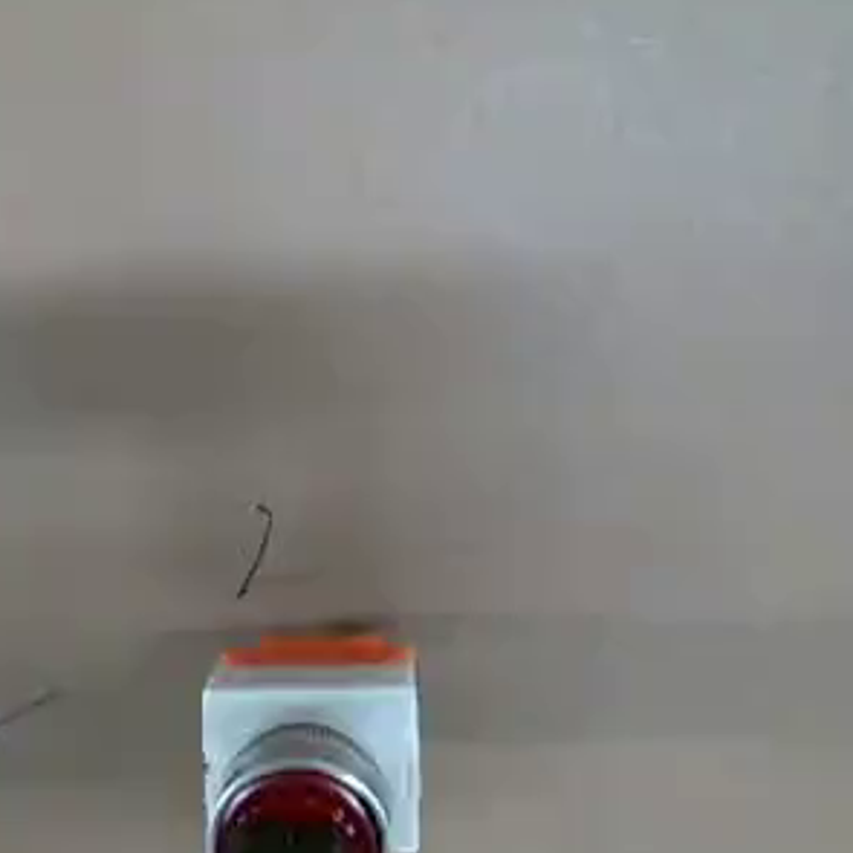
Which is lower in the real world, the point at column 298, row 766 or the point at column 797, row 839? The point at column 797, row 839.
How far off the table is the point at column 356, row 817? 6.6cm.
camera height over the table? 22.7cm.
